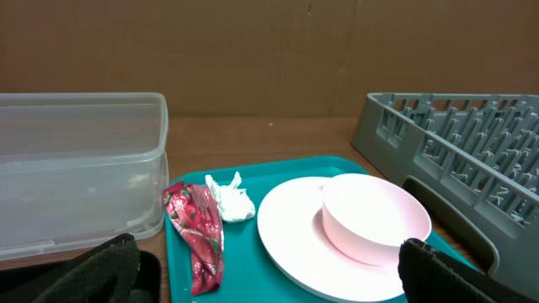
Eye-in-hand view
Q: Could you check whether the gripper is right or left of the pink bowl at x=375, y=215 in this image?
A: left
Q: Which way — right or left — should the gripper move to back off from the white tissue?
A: right
